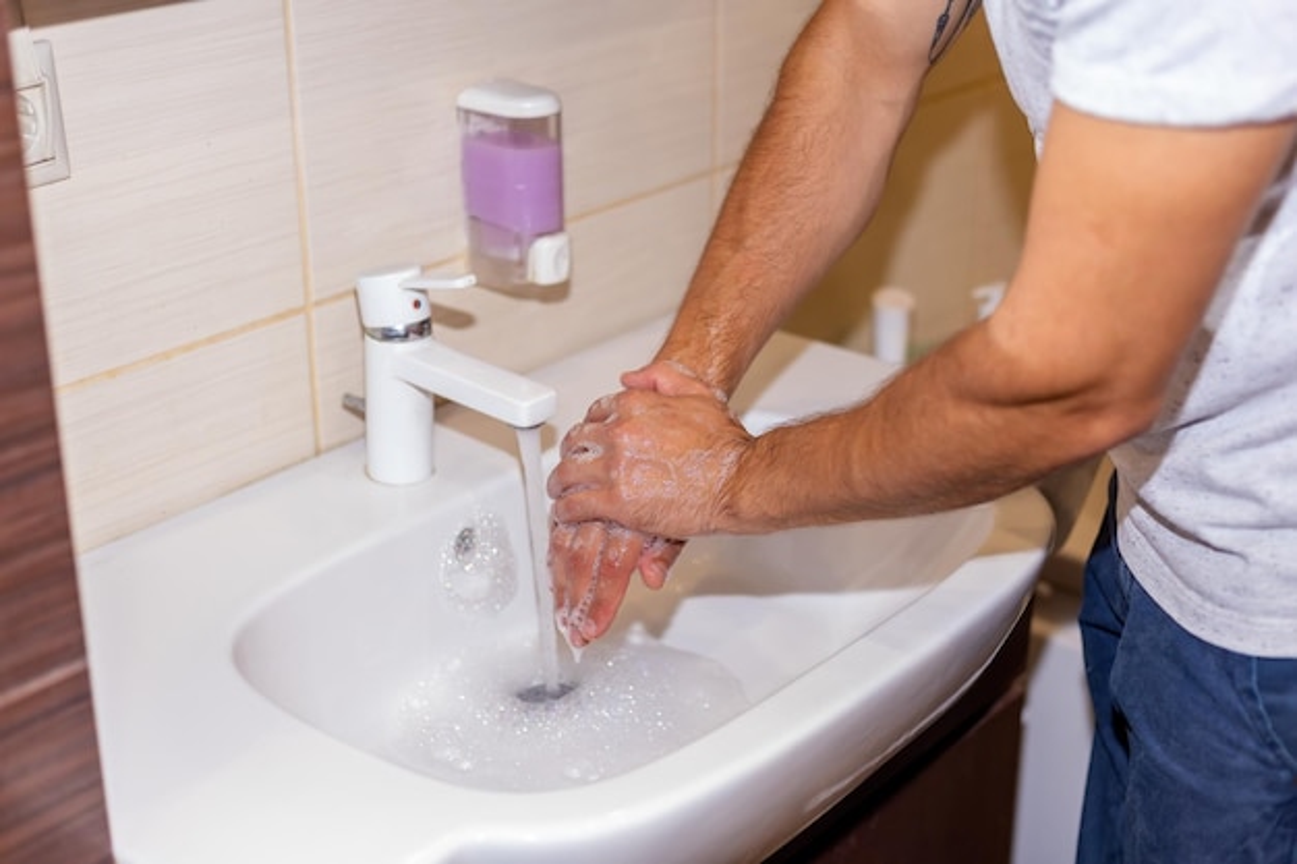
Query: Quick one: depth of the purple soap in dispenser located at (514, 185)? (in m)
Result: ~1.99 m
Query: The electrical outlet located at (42, 119) is how far from the camera? (in m)
Result: ~1.72 m
Query: Estimate depth: the faucet spout located at (425, 376). (in m)
Result: ~1.90 m
Query: How far away does the spot at (330, 336) sit from the point where this was shot? (in m)
Result: ~1.97 m
